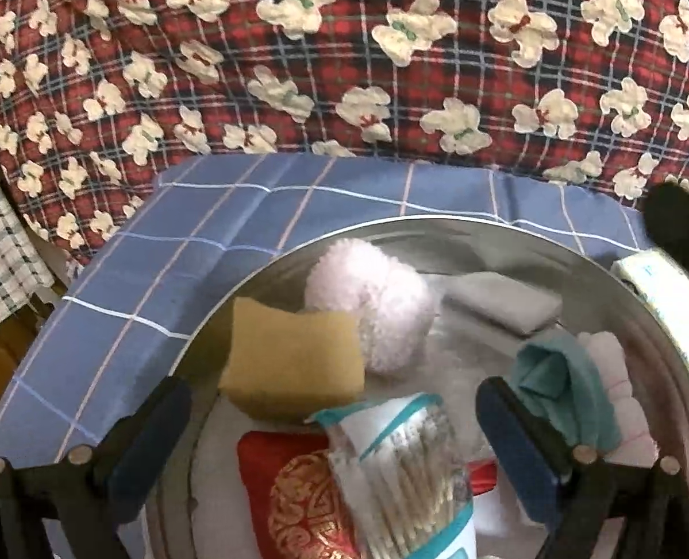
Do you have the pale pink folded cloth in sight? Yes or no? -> yes
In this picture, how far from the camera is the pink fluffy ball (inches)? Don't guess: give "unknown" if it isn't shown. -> 6.0 in
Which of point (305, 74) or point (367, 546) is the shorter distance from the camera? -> point (367, 546)
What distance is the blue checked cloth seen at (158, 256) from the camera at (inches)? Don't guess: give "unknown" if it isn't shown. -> 11.0 in
